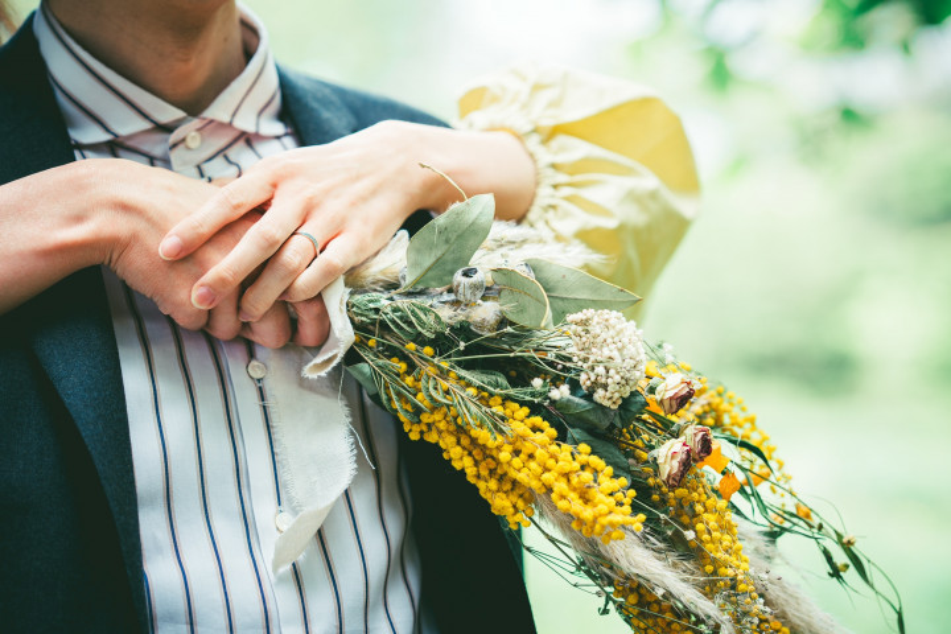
How far away does the frayed fabric ribbon at pixel 311,431 sit from the point where this was shot?
Roughly 16.3 inches.
Distance of the eucalyptus leaf at pixel 577,289 from camera < 7.3 inches? (yes/no)
No.
If you measured straight from the frayed fabric ribbon at pixel 311,431 to the eucalyptus leaf at pixel 577,289 with a ruler, what would you get?
Roughly 6.6 inches.
What distance is there between point 525,115 and point 366,357?
Roughly 10.0 inches.
Distance from point 433,383 to point 502,83?
Roughly 11.6 inches.
From the camera, how far is point 433,383?
Roughly 14.6 inches.
Does point 366,357 fall at a range of less than 6 inches from the camera? (yes/no)
No.
